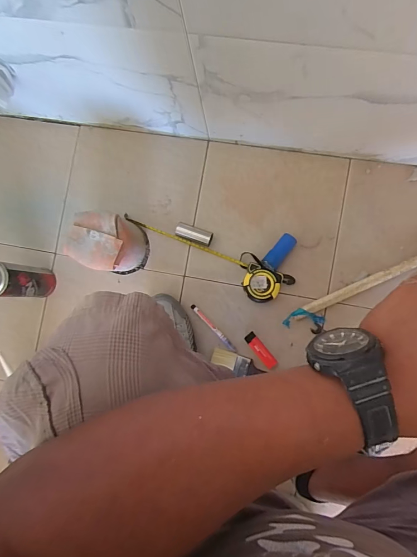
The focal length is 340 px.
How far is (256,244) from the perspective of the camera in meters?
0.707

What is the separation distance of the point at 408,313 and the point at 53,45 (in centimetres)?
58.7

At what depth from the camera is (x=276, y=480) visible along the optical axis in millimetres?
194

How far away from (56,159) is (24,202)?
0.489 feet

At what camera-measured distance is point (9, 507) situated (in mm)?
177

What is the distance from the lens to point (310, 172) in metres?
0.704

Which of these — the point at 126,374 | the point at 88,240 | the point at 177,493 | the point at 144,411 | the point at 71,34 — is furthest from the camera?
the point at 88,240

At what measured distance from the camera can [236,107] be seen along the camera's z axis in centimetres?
58.2

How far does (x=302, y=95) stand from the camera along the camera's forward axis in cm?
50.9

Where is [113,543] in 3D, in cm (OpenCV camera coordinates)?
(-4.9, 13.7, 17.4)

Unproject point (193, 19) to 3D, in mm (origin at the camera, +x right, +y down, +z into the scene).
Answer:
(-18, -320, 414)

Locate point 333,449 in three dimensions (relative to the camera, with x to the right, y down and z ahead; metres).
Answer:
(0.071, 0.097, 0.191)

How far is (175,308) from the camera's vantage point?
686 millimetres

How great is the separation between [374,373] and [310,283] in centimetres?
51.1

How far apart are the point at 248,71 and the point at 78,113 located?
1.353ft

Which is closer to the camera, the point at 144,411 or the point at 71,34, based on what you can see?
the point at 144,411

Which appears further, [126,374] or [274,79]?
[274,79]

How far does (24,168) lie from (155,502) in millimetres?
809

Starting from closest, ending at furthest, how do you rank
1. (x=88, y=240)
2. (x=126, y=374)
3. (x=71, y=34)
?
1. (x=126, y=374)
2. (x=71, y=34)
3. (x=88, y=240)

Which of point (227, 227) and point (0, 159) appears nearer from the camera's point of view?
point (227, 227)

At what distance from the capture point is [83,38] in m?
0.480

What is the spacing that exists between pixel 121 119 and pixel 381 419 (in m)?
0.717

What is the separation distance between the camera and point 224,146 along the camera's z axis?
2.350 ft
